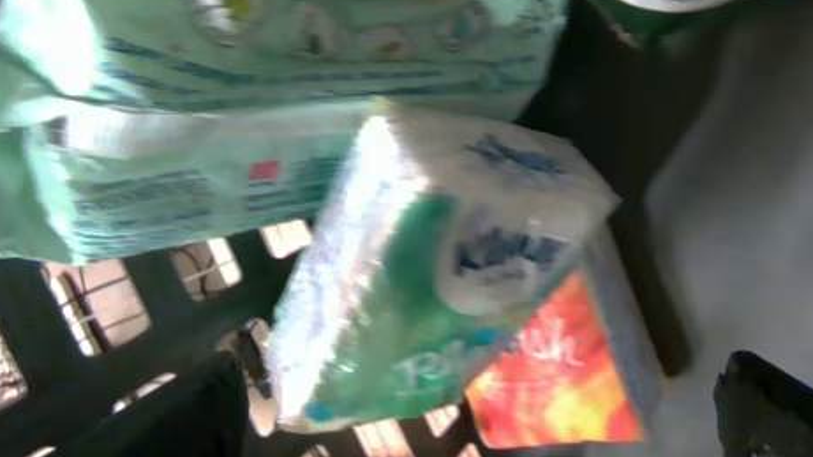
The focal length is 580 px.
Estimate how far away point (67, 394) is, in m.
0.10
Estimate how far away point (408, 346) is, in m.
0.11
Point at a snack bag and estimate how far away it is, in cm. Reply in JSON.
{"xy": [468, 205], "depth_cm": 9.8}
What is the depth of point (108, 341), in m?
0.11
